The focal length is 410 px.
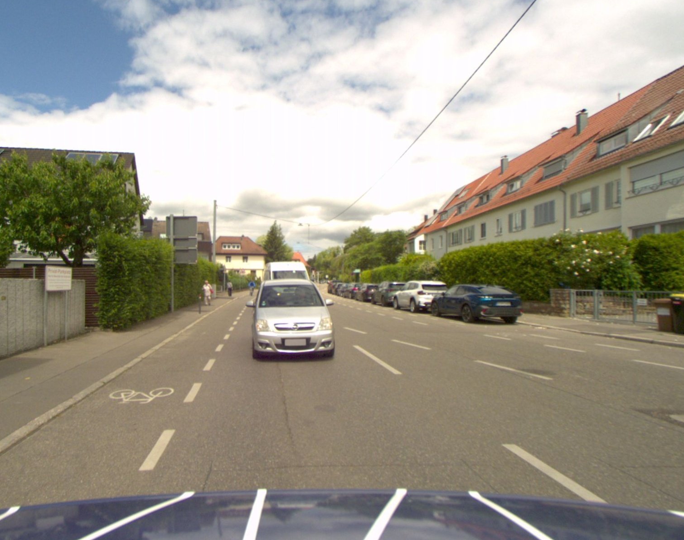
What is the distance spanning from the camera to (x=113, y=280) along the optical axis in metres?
11.2

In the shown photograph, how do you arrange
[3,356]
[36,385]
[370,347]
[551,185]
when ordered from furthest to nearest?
1. [551,185]
2. [370,347]
3. [3,356]
4. [36,385]

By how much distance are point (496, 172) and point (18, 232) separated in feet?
156

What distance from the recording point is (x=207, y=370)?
7.51 m

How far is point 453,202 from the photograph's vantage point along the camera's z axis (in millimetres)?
57245

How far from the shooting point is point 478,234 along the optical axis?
42.7 m

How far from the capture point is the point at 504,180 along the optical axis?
1642 inches

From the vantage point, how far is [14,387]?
5.71 m

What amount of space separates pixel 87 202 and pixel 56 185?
961mm

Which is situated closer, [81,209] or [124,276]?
[124,276]

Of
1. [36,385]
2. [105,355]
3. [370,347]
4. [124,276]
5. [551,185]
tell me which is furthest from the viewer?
[551,185]

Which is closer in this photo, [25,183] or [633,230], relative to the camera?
[25,183]

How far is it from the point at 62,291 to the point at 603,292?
19434 millimetres

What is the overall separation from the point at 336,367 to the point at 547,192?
2891 centimetres

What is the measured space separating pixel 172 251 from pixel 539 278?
15847 millimetres

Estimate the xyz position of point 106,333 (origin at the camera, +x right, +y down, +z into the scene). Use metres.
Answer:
(-7.07, 1.88, 11.11)

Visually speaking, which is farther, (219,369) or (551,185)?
(551,185)

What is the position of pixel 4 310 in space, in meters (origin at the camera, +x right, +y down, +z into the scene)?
(-6.85, 0.81, 7.17)

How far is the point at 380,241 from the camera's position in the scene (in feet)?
189

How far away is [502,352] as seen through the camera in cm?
1060

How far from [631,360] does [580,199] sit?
2157 cm

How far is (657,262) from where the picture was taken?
61.4ft

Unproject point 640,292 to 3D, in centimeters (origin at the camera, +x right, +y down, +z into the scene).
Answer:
(1068, 90, 1782)
